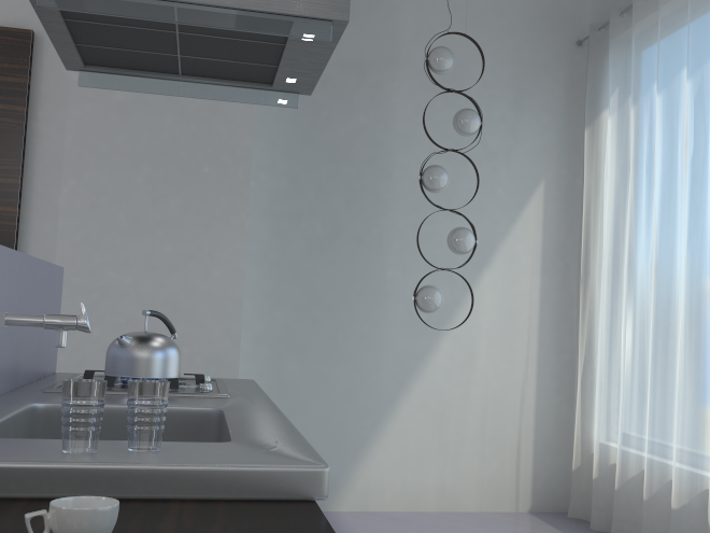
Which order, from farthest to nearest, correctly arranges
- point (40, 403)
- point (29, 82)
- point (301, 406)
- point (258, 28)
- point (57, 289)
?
point (301, 406) → point (29, 82) → point (57, 289) → point (258, 28) → point (40, 403)

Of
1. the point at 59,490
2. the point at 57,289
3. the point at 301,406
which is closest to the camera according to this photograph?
the point at 59,490

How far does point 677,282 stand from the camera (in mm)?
4778

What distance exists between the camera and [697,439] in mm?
4458

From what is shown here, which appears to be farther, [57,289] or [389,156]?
[389,156]

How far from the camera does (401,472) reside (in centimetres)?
592

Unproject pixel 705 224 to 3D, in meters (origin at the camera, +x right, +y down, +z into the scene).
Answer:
(1.70, -0.20, 4.52)

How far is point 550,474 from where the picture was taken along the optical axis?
19.9 feet

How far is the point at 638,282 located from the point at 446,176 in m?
1.21

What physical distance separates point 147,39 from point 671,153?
287 centimetres

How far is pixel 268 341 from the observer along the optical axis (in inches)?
229

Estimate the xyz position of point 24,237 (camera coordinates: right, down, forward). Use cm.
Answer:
(-161, -14, 480)

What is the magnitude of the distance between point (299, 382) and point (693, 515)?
2.44 meters

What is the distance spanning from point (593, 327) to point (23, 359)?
3738 millimetres

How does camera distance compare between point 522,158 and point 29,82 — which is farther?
point 522,158

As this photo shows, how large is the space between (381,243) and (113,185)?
177 cm

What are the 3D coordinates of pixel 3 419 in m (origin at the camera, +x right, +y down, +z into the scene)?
(-0.75, 0.33, 2.11)

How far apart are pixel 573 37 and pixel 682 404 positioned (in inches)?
109

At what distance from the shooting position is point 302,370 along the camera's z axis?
5.85 metres

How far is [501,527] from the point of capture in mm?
5550

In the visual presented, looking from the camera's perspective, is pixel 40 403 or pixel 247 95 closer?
pixel 40 403

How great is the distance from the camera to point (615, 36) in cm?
561

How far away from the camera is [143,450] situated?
1653 millimetres
